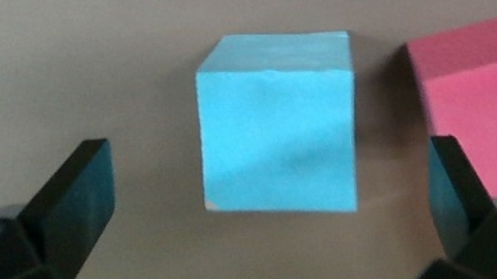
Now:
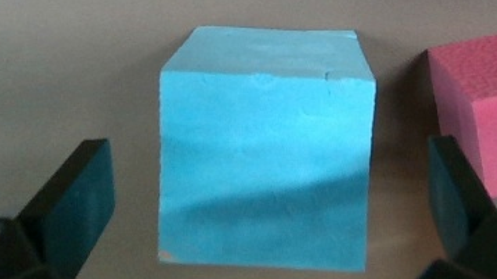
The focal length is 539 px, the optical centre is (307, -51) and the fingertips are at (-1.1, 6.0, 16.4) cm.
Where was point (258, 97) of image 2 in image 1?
[268, 87]
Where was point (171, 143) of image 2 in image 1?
[207, 125]
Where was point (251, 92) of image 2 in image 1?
[262, 84]
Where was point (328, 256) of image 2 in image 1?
[327, 200]
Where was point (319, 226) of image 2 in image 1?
[319, 180]
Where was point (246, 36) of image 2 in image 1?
[260, 41]
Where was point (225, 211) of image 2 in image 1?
[250, 172]
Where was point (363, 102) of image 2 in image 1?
[343, 86]
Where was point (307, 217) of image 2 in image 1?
[309, 173]
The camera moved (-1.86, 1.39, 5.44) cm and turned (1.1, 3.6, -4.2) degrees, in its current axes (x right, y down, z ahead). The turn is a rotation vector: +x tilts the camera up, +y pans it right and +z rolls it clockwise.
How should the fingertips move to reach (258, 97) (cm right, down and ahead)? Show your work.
Same point in image 1: (268, 87)
Lens distortion: small
With the camera's turn undone = (268, 87) rotated by (-1.1, -3.6, 4.2) degrees = (223, 95)
Parallax in x = 223 - 258 = -35 px
Pixels from centre = 223 - 307 = -84 px
Depth = (focal length * move right - pixels from centre * move ahead) / parallax = (539 * (-1.86) - (-84) * 5.44) / (-35) = (-1002.54 - (-456.96)) / (-35) = -545.58 / (-35) = 15.6 cm
Right of the camera = (x - centre x) * depth / focal length = (258 - 307) * 15.6 / 539 = -1.4 cm
Down from the camera = (y - centre y) * depth / focal length = (97 - (-51)) * 15.6 / 539 = 4.3 cm
From the fingertips = (right, down, depth) - fingertips = (-1.4, 4.3, 15.6) - (-1.1, 6.0, 16.4) = (-0.3, -1.7, -0.8) cm
Would the fingertips close on that exact spot? maybe
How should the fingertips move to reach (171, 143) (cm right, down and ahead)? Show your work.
Same point in image 1: (207, 125)
Lens distortion: small, but the parallax is too slight for a reliable depth
Depth by eye ~ 15.3 cm
Right of the camera = (x - centre x) * depth / focal length = (171 - 307) * 15.3 / 539 = -3.9 cm
Down from the camera = (y - centre y) * depth / focal length = (143 - (-51)) * 15.3 / 539 = 5.5 cm
From the fingertips = (right, down, depth) - fingertips = (-3.9, 5.5, 15.3) - (-1.1, 6.0, 16.4) = (-2.8, -0.5, -1.1) cm
Would the fingertips close on that exact spot? maybe
